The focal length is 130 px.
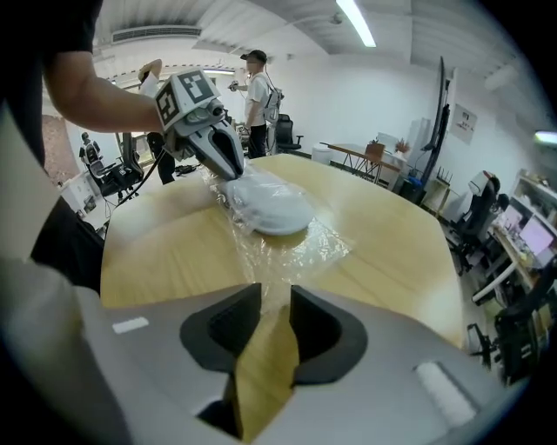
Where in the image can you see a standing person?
(258, 95)

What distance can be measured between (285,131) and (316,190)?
3.107 m

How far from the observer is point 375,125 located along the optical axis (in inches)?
76.78

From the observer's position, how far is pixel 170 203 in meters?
0.204

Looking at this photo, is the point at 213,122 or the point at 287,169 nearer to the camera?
the point at 213,122

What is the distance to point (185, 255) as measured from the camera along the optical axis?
0.128m

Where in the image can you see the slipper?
(270, 204)

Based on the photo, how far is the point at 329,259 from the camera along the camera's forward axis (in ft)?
0.468

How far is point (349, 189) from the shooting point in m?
0.294

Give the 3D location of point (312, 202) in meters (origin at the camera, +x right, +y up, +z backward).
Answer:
(0.067, 0.035, -0.240)

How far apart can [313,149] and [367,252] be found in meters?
3.106

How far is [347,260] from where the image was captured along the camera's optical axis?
14.2 centimetres

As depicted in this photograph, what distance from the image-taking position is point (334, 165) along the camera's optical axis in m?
2.995

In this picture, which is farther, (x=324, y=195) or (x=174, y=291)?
(x=324, y=195)

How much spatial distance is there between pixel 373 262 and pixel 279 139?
10.606 feet

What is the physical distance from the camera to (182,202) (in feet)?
0.679

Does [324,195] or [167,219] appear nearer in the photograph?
[167,219]

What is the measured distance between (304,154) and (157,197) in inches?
146.40

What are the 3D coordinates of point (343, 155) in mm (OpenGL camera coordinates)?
(1587, 1574, -2766)
